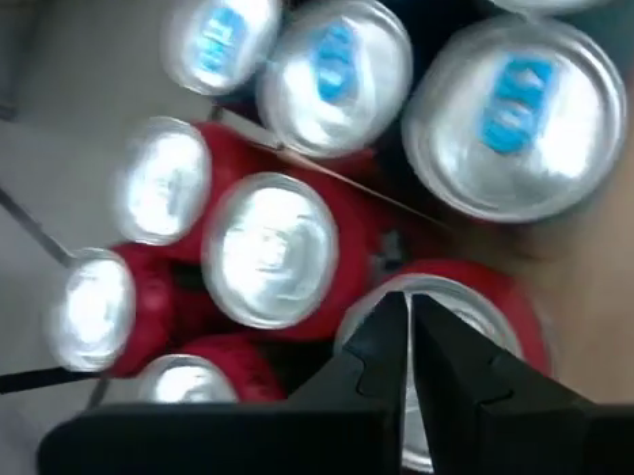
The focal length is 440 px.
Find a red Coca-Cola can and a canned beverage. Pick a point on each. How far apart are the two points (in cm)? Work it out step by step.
Red Coca-Cola can: at (217, 371), depth ≈ 16.0 cm
Canned beverage: at (516, 117), depth ≈ 11.0 cm
Offset in the image plane ≈ 12.1 cm
Depth offset = 16.0 − 11.0 = 5.0 cm
Total distance = √(offset in the image plane² + depth offset²) = √(12.1² + 5.0²) = 13.1 cm
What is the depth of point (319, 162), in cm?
14.3
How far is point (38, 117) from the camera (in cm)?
214.4
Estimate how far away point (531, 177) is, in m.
0.108
